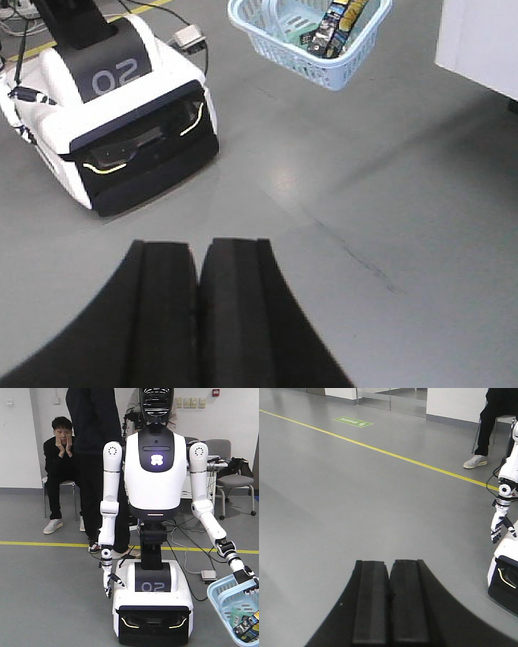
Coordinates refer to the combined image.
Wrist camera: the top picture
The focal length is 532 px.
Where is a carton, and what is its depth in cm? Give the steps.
Pixel: (349, 1)
Edges: (329, 5), (356, 19)
Span in pixels = √((356 − 329)² + (19 − 5)²) = 30 px
True span ≈ 6.3 cm
Depth = focal length × true span ÷ span in pixels = 532 × 6.3 ÷ 30 = 111.7 cm
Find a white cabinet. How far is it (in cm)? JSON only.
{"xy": [505, 3], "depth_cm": 95.9}
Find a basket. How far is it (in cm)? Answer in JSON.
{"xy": [316, 67], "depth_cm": 107.2}
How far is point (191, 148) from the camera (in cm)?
142.9
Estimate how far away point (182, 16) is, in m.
2.290
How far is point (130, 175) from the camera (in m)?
1.358
